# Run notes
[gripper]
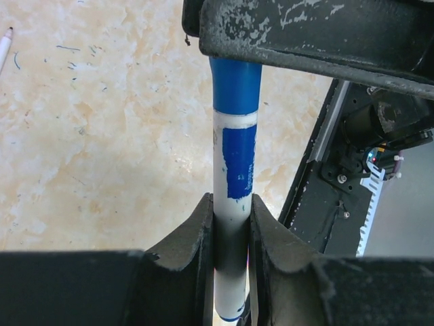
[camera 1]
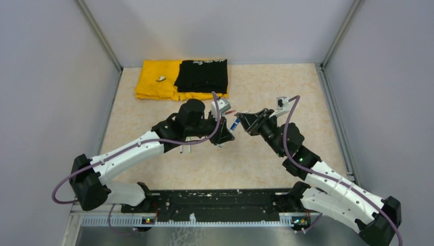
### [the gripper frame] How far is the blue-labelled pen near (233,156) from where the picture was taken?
9.9 centimeters

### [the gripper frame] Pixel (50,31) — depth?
34.9 centimeters

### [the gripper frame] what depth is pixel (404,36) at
8.2 centimeters

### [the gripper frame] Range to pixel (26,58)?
33.4 centimeters

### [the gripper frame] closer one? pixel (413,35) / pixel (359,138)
pixel (413,35)

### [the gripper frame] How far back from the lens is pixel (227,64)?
8.4 centimeters

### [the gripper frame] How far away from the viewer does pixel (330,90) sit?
46.9 centimeters

